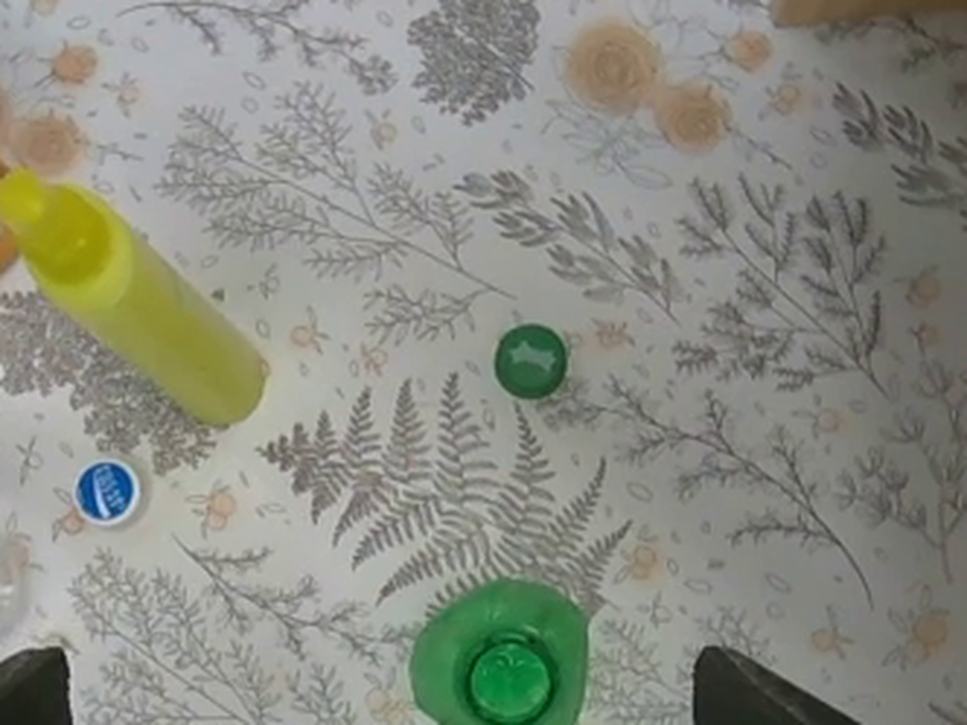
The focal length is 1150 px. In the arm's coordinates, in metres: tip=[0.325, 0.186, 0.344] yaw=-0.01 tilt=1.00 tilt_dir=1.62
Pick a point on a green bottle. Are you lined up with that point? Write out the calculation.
Green bottle: pixel (499, 671)
Where the gripper would land if it went straight down: (443, 672)
Gap right in the picture ≈ 0.017 m
Gap up in the picture ≈ 0.000 m
Picture right, in the arm's axes = (cos(yaw), sin(yaw)) = (cos(-0.01), sin(-0.01)) = (1.000, -0.010)
Picture up, in the arm's axes = (-sin(yaw), cos(yaw)) = (0.010, 1.000)
Move = gap right * picture right + gap up * picture up = 0.017 * (1.000, -0.010) + 0.000 * (0.010, 1.000) = (0.017, 0.000) m
New position = tip + move = (0.325, 0.186) + (0.017, 0.000) = (0.342, 0.186) m
Distance to move = sqrt(0.017^2 + 0.000^2) = 0.017 m
Lined up (within 0.02 m)? 0.017 < 0.02, so yes
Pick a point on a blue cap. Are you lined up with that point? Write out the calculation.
Blue cap: pixel (112, 493)
Where the gripper would land if it went straight down: (443, 672)
Gap right in the picture ≈ -0.144 m
Gap up in the picture ≈ 0.074 m
Picture right, in the arm's axes = (cos(yaw), sin(yaw)) = (cos(-0.01), sin(-0.01)) = (1.000, -0.010)
Picture up, in the arm's axes = (-sin(yaw), cos(yaw)) = (0.010, 1.000)
Move = gap right * picture right + gap up * picture up = -0.144 * (1.000, -0.010) + 0.074 * (0.010, 1.000) = (-0.143, 0.075) m
New position = tip + move = (0.325, 0.186) + (-0.143, 0.075) = (0.182, 0.261) m
Distance to move = sqrt((-0.143)^2 + 0.075^2) = 0.161 m
Lined up (within 0.02 m)? 0.161 >= 0.02, so no
